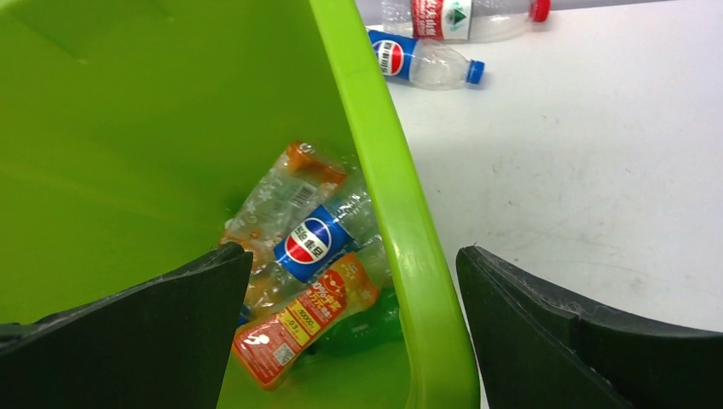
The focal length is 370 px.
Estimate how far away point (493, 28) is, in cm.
52.5
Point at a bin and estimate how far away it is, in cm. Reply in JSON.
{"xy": [161, 91], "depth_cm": 29.6}
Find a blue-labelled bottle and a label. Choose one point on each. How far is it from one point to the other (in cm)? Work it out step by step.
Blue-labelled bottle: pixel (420, 61), depth ≈ 51.3 cm
Label: pixel (435, 17), depth ≈ 51.2 cm
Difference across the image ≈ 6.5 cm
Depth difference = 51.3 − 51.2 = 0.1 cm
Distance = √(difference across the image² + depth difference²) = √(6.5² + 0.1²) = 6.5 cm
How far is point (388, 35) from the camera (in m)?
0.521
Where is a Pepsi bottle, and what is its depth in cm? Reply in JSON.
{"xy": [339, 225], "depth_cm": 40.8}
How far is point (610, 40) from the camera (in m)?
0.498
